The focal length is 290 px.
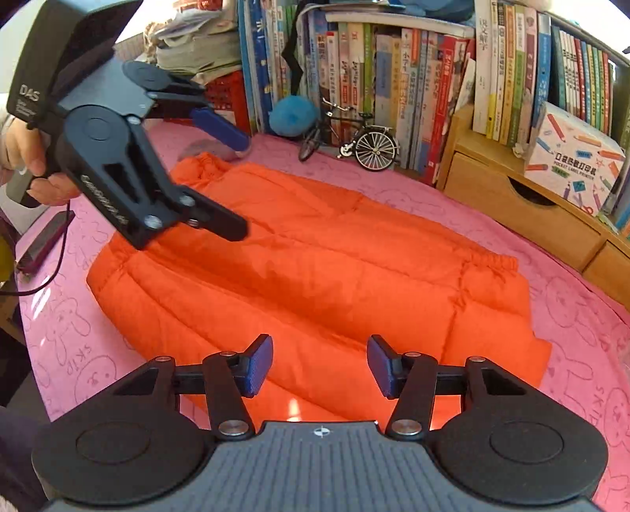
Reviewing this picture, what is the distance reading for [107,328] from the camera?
0.935 ft

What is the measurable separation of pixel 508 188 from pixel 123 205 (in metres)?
0.383

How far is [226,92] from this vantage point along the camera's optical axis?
454mm

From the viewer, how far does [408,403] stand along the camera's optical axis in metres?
0.066

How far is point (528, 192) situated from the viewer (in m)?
0.290

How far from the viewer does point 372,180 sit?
0.412 meters

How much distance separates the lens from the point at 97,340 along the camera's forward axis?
0.275 metres

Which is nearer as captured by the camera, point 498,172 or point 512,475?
point 512,475

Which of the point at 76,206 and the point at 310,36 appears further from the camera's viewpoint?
the point at 76,206

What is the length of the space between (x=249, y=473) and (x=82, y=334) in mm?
381

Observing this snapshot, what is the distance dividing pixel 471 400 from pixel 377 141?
422 millimetres

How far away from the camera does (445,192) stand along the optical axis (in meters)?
0.372

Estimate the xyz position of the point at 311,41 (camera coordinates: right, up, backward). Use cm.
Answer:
(-1.5, 34.2, -33.9)

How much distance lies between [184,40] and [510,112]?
0.539m

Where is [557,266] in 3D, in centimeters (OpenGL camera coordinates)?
(31.3, 0.5, -29.6)

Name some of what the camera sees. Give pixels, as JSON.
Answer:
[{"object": "white box", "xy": [570, 157]}]

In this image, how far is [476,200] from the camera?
0.347m

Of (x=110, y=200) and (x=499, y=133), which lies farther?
(x=499, y=133)
